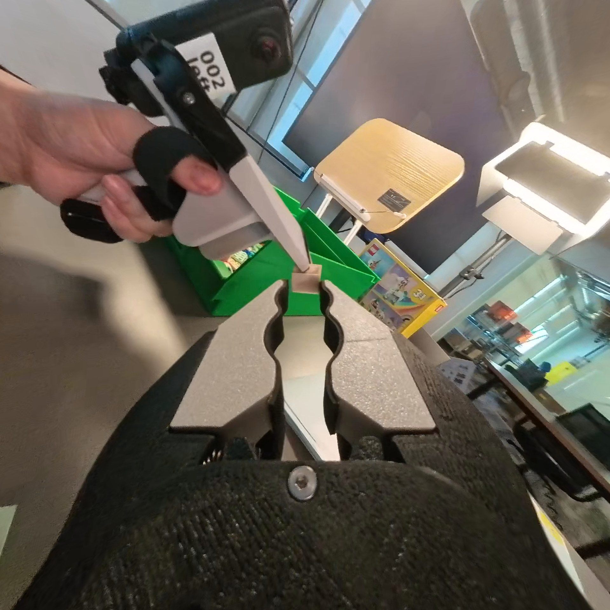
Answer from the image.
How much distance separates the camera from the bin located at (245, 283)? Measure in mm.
230 millimetres

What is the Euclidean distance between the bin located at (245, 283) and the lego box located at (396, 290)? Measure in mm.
332 millimetres

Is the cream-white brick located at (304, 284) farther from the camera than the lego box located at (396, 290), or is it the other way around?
The lego box

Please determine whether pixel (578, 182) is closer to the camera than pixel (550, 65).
Yes

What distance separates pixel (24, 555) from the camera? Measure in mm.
90 millimetres

